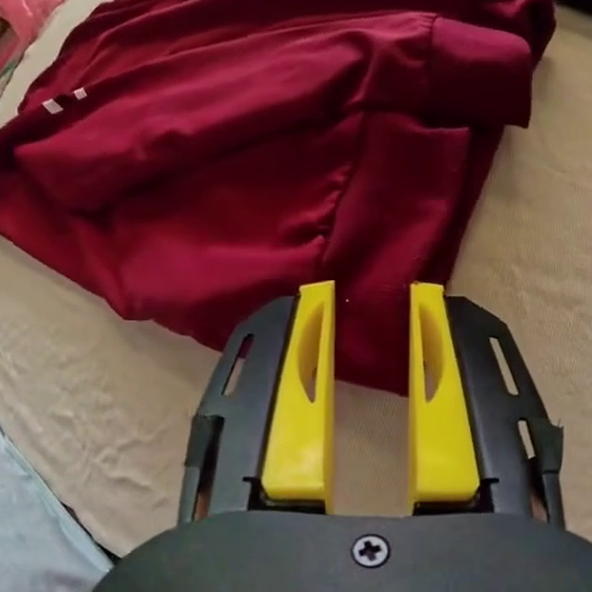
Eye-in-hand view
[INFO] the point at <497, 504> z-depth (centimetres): 5.0
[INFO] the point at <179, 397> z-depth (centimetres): 22.7
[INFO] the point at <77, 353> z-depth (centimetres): 27.1
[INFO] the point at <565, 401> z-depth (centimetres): 14.2
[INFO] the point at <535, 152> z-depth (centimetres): 16.5
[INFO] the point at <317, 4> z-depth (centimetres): 22.0
